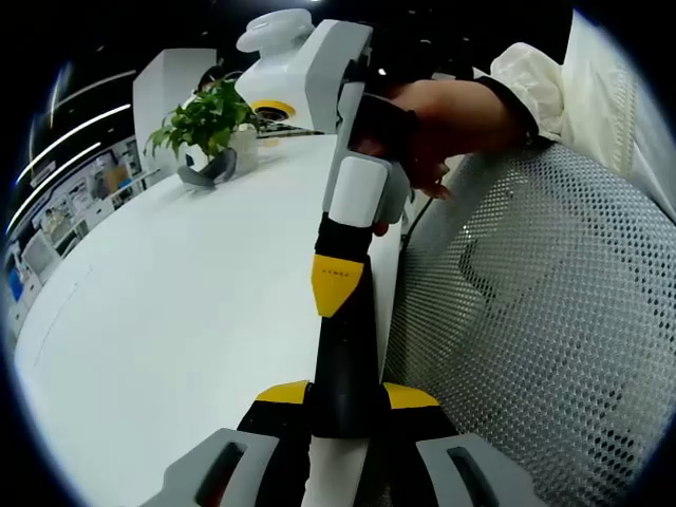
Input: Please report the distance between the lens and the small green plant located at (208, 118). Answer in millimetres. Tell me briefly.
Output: The small green plant located at (208, 118) appears at a camera distance of 392 millimetres.
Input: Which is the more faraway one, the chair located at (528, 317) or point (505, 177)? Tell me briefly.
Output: For the chair located at (528, 317) versus point (505, 177), the deeper object is point (505, 177).
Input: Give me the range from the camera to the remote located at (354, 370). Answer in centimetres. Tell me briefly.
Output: In camera coordinates, the remote located at (354, 370) has a depth of 11.2 centimetres.
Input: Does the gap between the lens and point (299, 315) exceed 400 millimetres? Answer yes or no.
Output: No.
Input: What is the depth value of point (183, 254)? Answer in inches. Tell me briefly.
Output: Looking through the camera, point (183, 254) is about 9.4 inches away.
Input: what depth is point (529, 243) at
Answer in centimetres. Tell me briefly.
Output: The depth of point (529, 243) is 9.6 centimetres.
